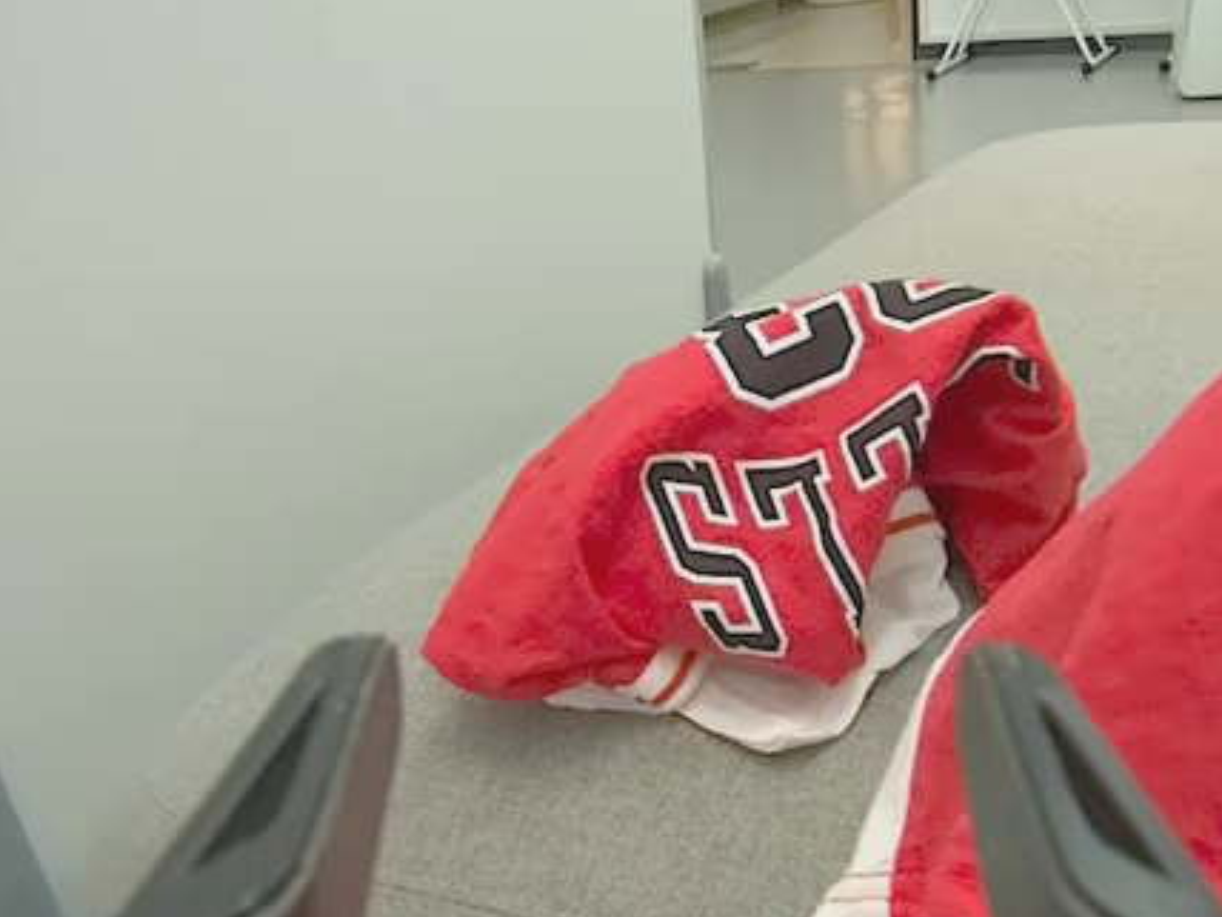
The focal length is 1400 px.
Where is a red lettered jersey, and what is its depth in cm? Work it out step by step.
Pixel: (703, 578)
Opposite edges: (627, 371), (892, 664)
Size in the image = sqrt((892 - 627)**2 + (664 - 371)**2) = 395 px
Actual size ~ 11.6 cm
Distance from the camera = focal length * actual size / size in the image = 1400 * 11.6 / 395 = 41.1 cm
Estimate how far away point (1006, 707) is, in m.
0.101
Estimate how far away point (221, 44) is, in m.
0.791
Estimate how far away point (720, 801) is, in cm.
39.2
